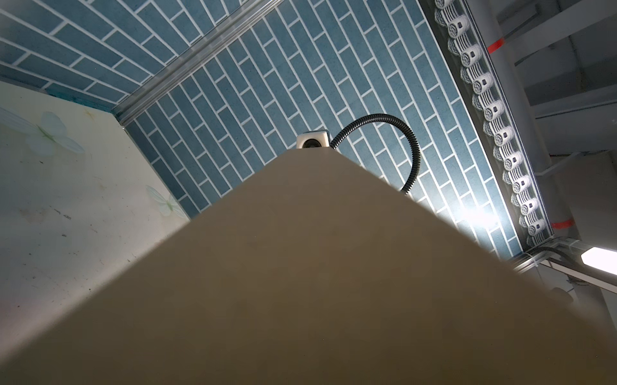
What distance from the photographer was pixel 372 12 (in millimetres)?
592

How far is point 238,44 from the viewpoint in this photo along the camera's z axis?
0.603 m

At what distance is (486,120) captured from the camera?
63.3 cm

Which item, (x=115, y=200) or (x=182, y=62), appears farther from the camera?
(x=182, y=62)

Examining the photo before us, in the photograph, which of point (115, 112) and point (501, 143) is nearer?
point (115, 112)

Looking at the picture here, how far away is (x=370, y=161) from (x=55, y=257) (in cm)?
68.5

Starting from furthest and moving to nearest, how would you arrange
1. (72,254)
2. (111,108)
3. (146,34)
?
(111,108) → (146,34) → (72,254)

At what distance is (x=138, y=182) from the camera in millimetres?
506

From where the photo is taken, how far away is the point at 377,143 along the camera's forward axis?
653 mm

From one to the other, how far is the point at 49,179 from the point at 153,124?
364 millimetres

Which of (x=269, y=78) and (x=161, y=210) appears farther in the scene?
(x=269, y=78)

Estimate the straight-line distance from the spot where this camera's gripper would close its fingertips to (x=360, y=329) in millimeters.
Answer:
58

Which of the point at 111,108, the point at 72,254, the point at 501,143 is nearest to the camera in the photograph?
the point at 72,254

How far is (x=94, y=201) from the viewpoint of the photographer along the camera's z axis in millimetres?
377

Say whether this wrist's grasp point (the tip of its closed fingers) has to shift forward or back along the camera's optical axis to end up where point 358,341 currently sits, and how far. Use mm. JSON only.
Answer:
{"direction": "back", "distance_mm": 49}

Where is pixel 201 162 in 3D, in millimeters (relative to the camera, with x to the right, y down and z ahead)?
(-297, -136, 654)

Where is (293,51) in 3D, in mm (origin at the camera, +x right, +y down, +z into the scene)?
(-18, -416, 607)

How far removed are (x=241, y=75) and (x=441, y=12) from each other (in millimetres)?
563

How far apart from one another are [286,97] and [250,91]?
0.106 metres

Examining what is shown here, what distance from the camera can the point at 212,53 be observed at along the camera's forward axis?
1.965ft

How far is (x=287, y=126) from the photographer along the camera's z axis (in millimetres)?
639

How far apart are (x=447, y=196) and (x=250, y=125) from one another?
64.5 centimetres

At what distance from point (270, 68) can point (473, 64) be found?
22.31 inches

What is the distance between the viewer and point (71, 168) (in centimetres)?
37.3

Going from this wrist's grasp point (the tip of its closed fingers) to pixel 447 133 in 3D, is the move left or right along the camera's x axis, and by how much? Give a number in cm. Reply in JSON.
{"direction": "right", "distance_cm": 44.5}

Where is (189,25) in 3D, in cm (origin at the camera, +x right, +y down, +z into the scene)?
(-26.2, -41.1, 51.6)

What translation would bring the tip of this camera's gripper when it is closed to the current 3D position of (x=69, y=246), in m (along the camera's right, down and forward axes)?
(-0.323, -0.005, 0.210)
